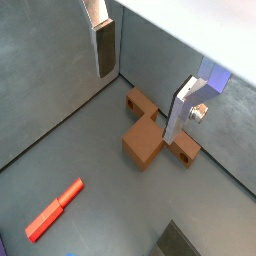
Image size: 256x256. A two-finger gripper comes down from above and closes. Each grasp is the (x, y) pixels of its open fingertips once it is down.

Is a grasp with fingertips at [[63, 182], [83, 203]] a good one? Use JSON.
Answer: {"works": true}

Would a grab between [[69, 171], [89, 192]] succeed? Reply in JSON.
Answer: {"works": false, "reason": "off_balance"}

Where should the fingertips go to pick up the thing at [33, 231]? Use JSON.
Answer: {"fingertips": [[53, 197], [65, 220]]}

